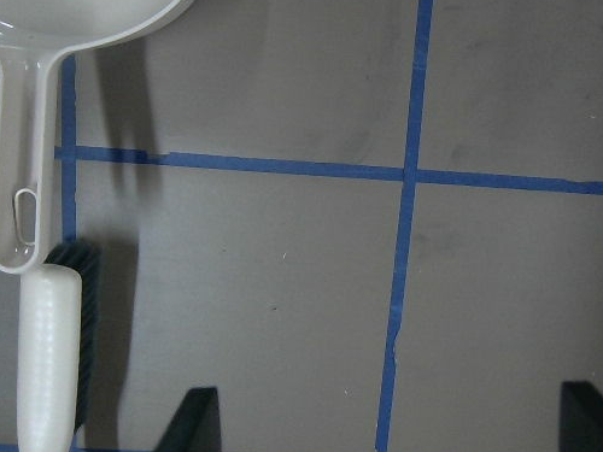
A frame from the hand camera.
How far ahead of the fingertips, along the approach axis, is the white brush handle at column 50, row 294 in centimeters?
18.1

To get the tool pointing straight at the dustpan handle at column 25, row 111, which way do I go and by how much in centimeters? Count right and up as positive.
-19.5, 9.0

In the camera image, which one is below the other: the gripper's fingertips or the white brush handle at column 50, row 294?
the gripper's fingertips

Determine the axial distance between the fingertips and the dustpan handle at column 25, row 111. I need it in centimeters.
16.4

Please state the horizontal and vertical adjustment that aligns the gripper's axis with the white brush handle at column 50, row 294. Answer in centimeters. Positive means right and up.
-19.6, -2.2

